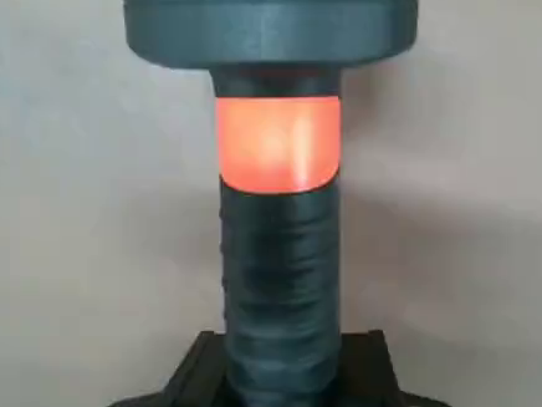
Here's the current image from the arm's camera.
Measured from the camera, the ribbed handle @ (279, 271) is 0.098 metres away.
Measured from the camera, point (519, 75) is 0.177 metres away.
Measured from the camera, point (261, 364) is 0.104 metres away.
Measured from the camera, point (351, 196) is 0.190 metres away.
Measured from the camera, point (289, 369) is 0.104 metres away.
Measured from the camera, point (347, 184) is 0.190 metres away.
